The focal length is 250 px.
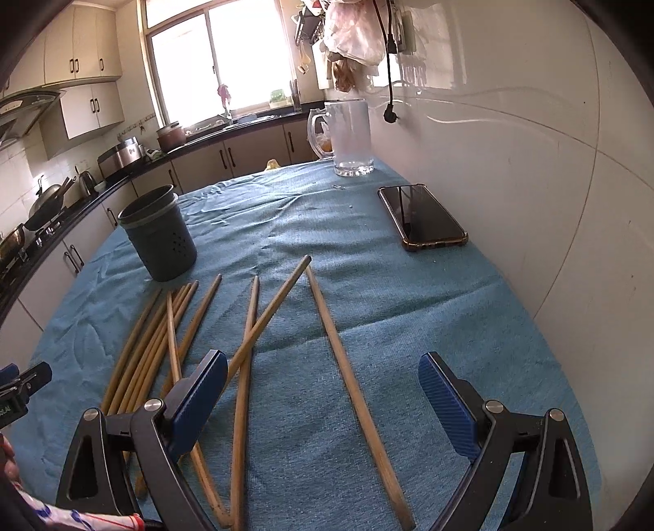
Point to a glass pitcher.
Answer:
(350,137)

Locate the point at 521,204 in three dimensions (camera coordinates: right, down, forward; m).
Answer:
(0.284, -0.111, 0.261)

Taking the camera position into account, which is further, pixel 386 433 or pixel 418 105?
pixel 418 105

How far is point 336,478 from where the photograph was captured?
11.0cm

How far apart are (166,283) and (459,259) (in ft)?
1.118

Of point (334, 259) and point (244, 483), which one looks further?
point (334, 259)

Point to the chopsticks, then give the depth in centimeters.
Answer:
[245,347], 17.8 centimeters

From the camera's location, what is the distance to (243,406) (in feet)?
0.486

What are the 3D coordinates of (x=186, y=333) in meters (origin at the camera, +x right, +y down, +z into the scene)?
(-0.124, 0.046, 0.203)

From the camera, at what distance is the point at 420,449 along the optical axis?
0.114m

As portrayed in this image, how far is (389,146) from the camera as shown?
2.289ft

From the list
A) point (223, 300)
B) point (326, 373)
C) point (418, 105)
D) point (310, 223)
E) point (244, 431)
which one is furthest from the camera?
point (418, 105)

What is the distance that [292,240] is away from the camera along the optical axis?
29.7 cm

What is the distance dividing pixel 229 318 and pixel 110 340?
166 millimetres

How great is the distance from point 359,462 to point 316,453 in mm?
26

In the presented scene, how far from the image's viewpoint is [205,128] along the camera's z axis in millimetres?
1563

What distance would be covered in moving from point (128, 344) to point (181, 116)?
2.206 m

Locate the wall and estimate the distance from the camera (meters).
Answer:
(531,204), 0.239 meters

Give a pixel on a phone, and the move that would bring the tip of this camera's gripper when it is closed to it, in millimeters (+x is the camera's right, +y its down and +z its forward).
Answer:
(421, 217), offset (122, -117, 157)

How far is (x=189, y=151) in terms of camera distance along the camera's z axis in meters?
1.219

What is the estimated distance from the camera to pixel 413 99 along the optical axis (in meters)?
0.453
